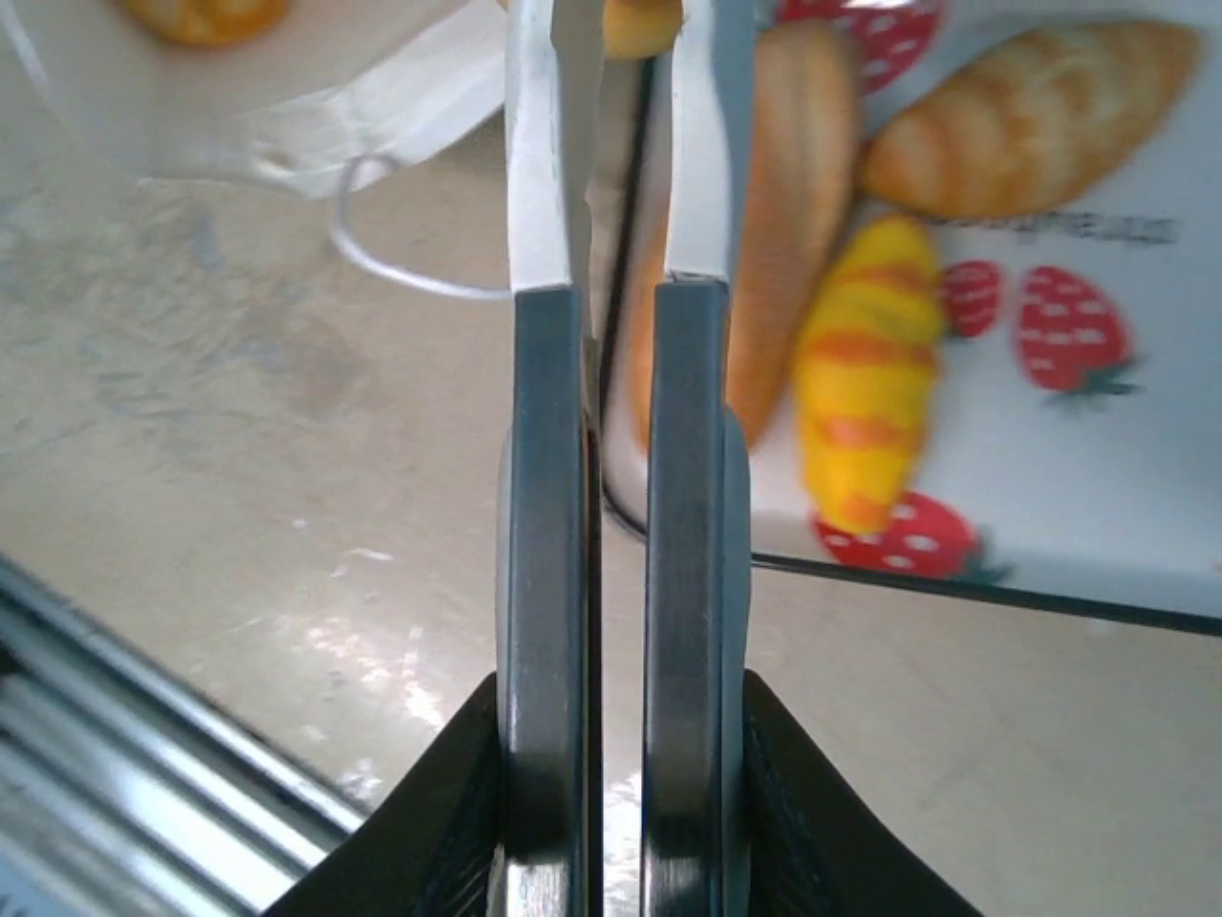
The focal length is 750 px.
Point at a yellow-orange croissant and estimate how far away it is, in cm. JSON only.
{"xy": [1045, 113], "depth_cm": 27.8}
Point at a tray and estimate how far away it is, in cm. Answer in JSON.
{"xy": [1062, 505], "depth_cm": 30.8}
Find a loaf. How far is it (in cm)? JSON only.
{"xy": [808, 115], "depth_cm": 28.4}
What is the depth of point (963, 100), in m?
0.289
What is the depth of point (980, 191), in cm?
29.9
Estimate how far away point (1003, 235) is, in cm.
32.0
